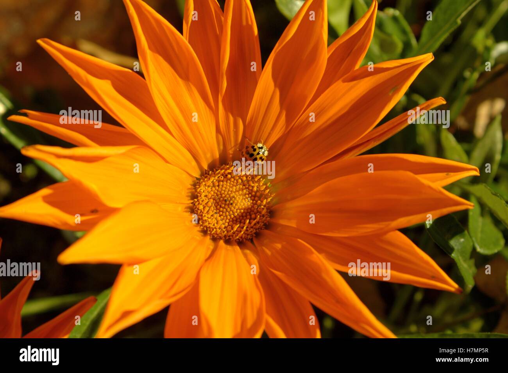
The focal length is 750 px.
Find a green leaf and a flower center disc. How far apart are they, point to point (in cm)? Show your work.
Green leaf: at (455, 245), depth ≈ 14.1 cm
Flower center disc: at (232, 204), depth ≈ 15.0 cm
Difference in the image plane ≈ 4.3 cm
Depth difference = 15.0 - 14.1 = 0.9 cm
Total distance = sqrt(difference in the image plane^2 + depth difference^2) = sqrt(4.3^2 + 0.9^2) = 4.4 cm
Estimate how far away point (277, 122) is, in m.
0.147
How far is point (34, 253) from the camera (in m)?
0.189
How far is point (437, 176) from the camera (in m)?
0.130
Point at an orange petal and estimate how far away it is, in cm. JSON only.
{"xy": [379, 163], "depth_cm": 13.4}
